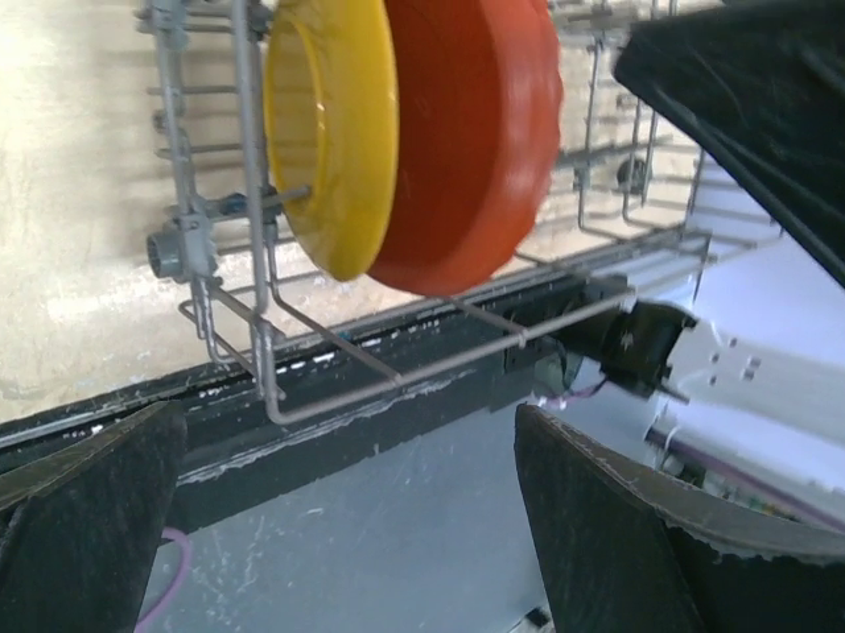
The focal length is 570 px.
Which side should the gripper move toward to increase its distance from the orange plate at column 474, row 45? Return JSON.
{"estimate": "left"}
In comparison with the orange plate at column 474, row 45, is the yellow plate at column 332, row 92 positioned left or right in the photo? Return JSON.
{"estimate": "left"}
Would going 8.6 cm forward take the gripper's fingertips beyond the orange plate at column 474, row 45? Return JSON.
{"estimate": false}
